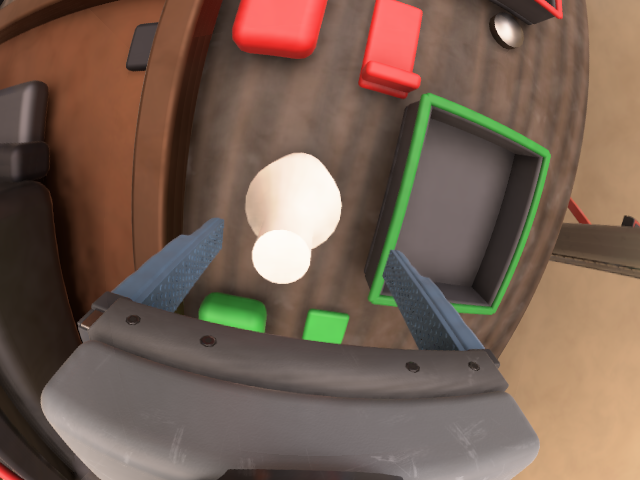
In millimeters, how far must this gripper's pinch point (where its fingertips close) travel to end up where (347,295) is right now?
185

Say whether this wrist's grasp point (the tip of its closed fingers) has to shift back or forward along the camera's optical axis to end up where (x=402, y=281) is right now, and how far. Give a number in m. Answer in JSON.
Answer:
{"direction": "back", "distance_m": 0.032}

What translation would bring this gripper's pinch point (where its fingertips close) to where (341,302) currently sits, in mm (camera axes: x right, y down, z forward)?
(41, 80, 168)

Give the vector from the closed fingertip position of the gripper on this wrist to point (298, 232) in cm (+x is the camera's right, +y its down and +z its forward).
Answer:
(0.2, -1.0, -9.7)

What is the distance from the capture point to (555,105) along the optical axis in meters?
0.282

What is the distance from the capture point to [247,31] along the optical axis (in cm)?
20.9

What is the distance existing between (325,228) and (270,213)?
0.154 ft

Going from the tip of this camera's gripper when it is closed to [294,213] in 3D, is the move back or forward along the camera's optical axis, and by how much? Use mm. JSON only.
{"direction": "back", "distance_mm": 79}

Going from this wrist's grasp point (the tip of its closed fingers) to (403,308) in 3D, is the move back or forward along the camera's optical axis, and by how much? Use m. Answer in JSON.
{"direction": "back", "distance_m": 0.043}

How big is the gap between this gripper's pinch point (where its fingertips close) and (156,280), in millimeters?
121

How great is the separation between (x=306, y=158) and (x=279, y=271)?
0.125 meters

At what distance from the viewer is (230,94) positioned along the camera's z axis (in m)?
0.277

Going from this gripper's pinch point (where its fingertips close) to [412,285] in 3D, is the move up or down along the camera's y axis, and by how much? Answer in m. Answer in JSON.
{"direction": "down", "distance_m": 0.021}

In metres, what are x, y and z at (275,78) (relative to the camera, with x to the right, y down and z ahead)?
(-0.051, -0.184, 0.274)

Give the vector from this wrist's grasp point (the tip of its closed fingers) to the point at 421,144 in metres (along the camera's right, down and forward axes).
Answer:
(0.107, -0.097, 0.030)

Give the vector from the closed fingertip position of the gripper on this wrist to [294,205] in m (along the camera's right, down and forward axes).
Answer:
(-0.003, -0.025, -0.066)

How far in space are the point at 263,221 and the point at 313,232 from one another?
3.0 cm

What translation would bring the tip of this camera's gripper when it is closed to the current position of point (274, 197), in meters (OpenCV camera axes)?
(-0.015, -0.030, -0.058)

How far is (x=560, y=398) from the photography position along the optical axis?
2.932 feet

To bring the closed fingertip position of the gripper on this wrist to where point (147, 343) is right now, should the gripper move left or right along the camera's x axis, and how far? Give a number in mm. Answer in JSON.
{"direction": "left", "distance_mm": 34}
